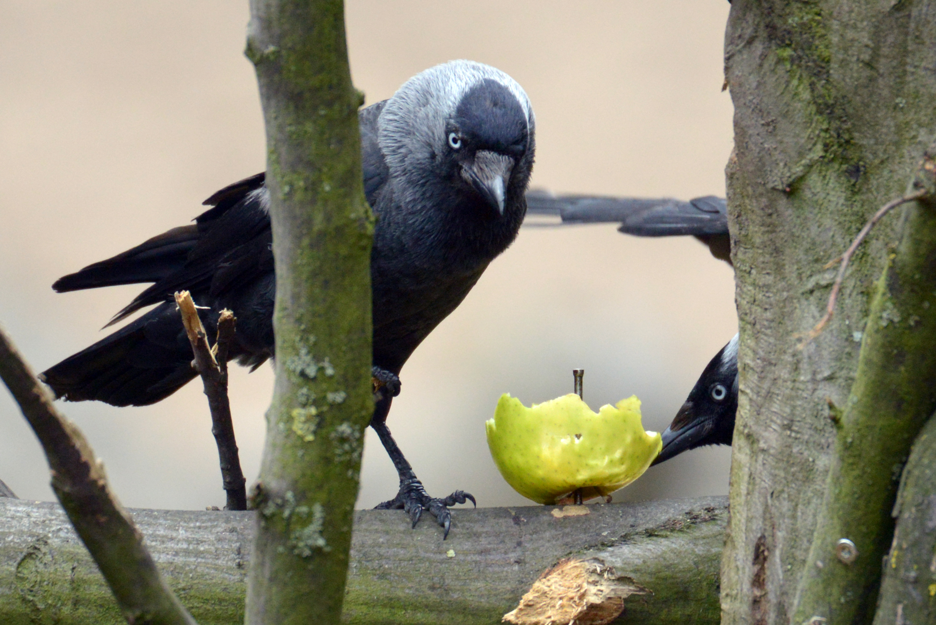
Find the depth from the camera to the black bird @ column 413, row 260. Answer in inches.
22.6in
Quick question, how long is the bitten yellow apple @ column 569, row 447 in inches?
2.7in
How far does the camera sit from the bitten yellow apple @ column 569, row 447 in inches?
20.0in
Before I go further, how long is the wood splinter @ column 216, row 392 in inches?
3.5in
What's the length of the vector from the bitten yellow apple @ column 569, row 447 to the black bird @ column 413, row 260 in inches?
4.7in
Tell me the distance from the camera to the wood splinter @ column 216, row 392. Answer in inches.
20.2in
